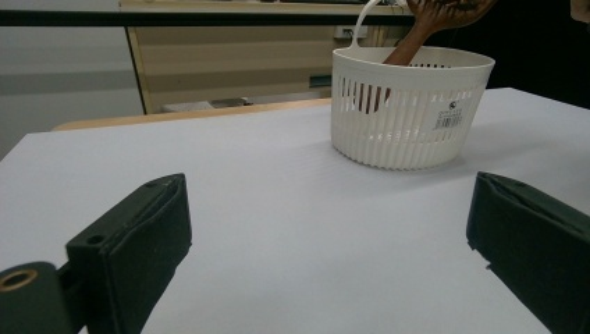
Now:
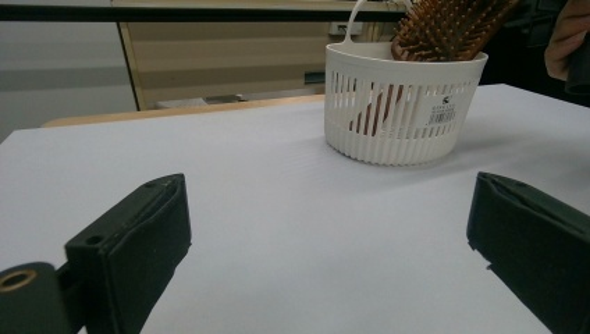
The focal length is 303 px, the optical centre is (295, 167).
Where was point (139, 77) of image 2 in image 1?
[146, 80]
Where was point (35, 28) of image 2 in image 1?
[45, 33]
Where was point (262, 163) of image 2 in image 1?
[268, 167]
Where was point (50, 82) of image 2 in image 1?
[59, 86]
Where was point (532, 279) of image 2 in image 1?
on the gripper
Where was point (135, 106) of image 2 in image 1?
[142, 109]
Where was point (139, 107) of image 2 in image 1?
[146, 111]
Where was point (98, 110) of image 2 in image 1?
[105, 113]
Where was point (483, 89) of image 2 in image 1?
[489, 94]
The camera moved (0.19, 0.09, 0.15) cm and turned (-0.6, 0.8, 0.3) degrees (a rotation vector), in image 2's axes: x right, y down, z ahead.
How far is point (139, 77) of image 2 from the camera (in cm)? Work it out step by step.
In image 1: (146, 80)
Lens distortion: small
With the camera's turn undone = (146, 80) rotated by (0.6, -0.8, -0.3) degrees = (140, 77)
Disparity in x = 140 - 139 = 1 px, too small to triangulate
Estimated depth ≈ 127.7 cm
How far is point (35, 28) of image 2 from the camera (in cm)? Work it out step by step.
In image 1: (45, 33)
Lens distortion: small
With the camera's turn undone = (45, 33) rotated by (0.6, -0.8, -0.3) degrees = (36, 29)
Disparity in x = 36 - 35 = 1 px, too small to triangulate
Estimated depth ≈ 105.0 cm
